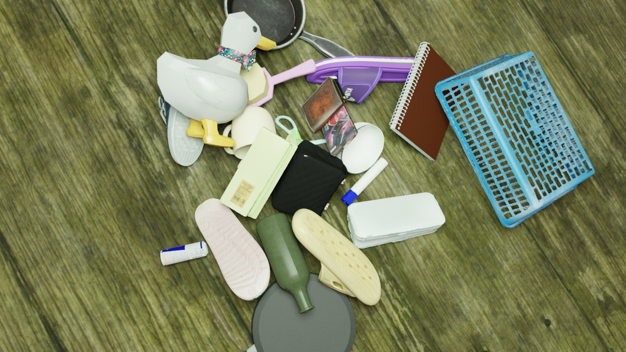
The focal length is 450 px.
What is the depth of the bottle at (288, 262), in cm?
93.0
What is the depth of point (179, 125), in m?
0.93
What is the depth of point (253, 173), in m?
0.90
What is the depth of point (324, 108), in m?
0.98
